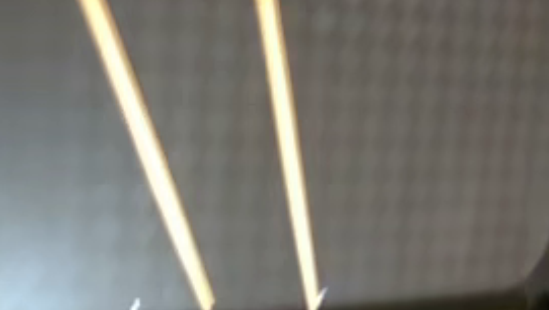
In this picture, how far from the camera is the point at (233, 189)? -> I'd estimate 334 mm.
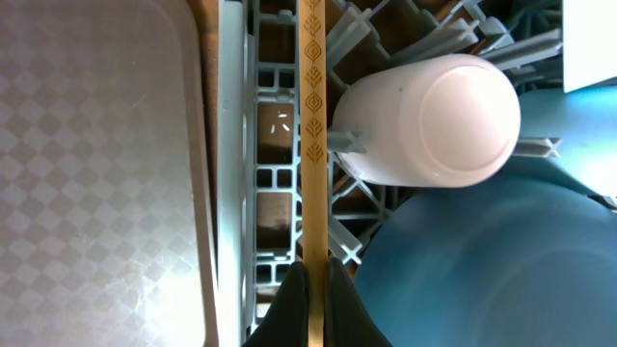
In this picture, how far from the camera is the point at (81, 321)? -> I'd estimate 214 mm.
